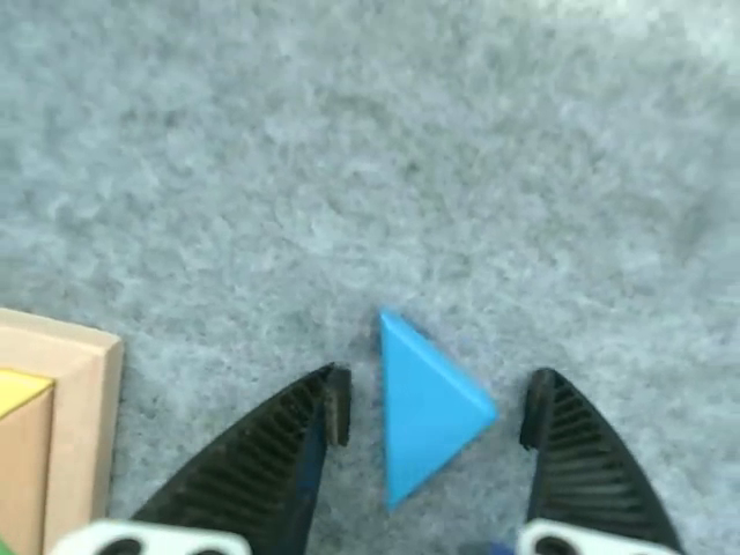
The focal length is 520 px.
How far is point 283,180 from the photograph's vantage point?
107 mm

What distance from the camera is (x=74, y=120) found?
0.343 ft

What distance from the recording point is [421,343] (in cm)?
10.9

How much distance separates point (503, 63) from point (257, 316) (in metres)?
0.07

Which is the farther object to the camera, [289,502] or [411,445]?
[411,445]

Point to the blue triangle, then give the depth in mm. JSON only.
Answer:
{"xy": [424, 405], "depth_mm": 110}

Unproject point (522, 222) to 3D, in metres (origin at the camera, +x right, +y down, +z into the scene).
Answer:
(0.029, -0.012, 0.109)

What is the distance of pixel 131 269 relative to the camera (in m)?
0.11

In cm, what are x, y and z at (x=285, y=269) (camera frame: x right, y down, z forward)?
(-2.1, -0.2, 11.2)

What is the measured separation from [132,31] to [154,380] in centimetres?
7.3

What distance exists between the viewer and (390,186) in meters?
0.11

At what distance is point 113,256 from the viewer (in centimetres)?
11.2

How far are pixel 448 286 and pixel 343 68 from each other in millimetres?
49

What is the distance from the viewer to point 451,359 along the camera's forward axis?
0.385 ft

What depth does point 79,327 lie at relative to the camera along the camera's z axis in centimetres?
11.3

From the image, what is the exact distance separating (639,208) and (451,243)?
0.129 ft

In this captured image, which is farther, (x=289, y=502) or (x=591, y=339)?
(x=591, y=339)
